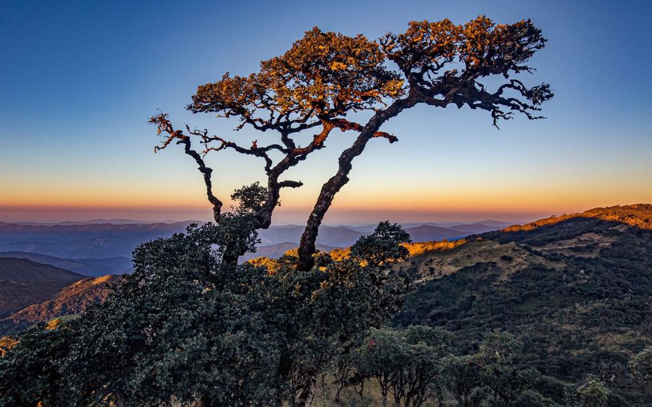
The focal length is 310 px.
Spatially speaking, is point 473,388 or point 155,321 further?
point 473,388

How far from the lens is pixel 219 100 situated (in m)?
15.8

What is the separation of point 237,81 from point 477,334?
67747 millimetres

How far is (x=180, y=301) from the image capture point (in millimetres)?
8805

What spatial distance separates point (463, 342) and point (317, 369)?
5744 centimetres

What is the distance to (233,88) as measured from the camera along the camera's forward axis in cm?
1527

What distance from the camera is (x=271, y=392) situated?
8.79 metres

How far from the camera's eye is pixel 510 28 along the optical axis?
46.7 ft

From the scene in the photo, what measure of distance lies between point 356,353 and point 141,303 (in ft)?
59.7

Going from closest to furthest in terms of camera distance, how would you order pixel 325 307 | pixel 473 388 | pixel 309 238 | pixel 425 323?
pixel 325 307, pixel 309 238, pixel 473 388, pixel 425 323

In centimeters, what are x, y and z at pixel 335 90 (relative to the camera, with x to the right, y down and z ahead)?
(40, -528, 1428)

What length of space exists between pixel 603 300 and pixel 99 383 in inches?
3837

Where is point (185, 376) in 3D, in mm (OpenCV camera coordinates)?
(-3440, 4233, 7365)

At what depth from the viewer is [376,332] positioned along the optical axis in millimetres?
27659

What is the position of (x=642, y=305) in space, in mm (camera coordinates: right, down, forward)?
(66566, 21631, 66585)

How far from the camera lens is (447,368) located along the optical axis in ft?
86.6

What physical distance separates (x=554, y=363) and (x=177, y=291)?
6007 centimetres

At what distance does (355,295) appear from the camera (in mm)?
10537

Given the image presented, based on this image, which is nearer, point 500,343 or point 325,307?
point 325,307

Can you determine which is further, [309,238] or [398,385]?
[398,385]

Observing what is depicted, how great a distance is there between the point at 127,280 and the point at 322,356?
7459 mm

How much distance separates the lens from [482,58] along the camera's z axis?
587 inches

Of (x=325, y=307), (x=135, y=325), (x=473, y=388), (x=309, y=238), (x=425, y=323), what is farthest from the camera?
(x=425, y=323)
